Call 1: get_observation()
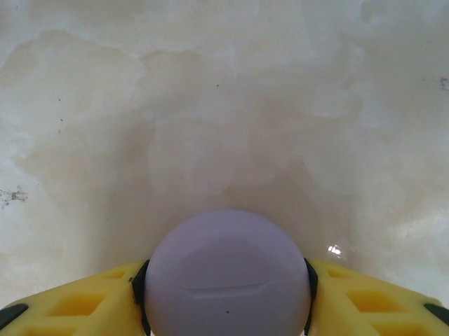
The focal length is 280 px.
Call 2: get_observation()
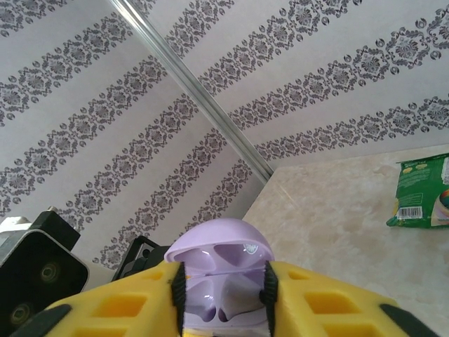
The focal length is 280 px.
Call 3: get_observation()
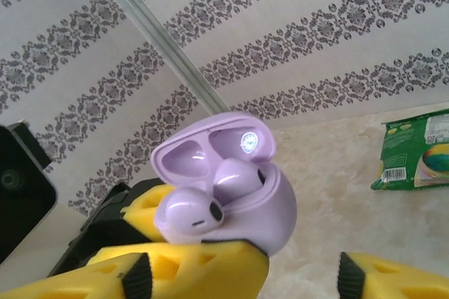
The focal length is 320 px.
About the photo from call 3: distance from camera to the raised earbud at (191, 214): 0.10 metres
